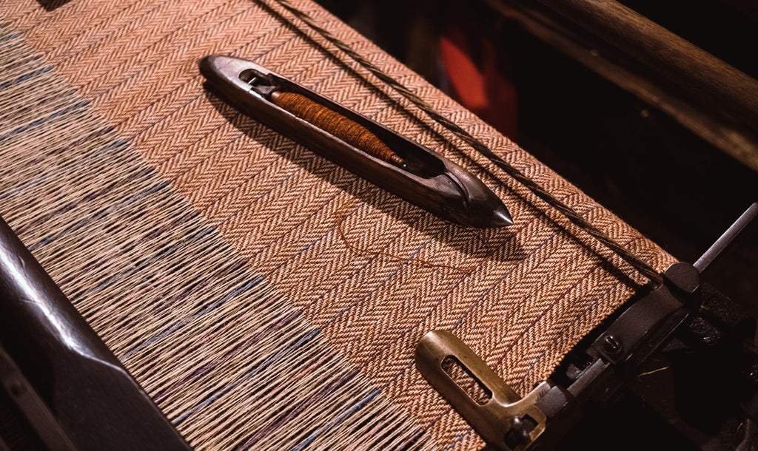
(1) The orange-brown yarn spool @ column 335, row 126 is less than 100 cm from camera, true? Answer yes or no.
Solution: Yes
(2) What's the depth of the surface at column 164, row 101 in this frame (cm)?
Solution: 91.1 cm
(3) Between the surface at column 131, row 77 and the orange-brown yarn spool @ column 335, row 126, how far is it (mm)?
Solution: 261 mm
